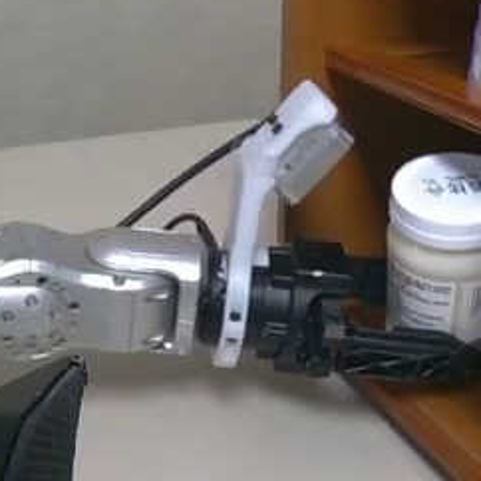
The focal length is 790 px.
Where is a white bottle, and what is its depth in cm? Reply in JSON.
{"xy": [454, 199], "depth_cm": 34.1}
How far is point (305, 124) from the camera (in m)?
0.318
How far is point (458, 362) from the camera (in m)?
0.363
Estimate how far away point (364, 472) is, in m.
0.377
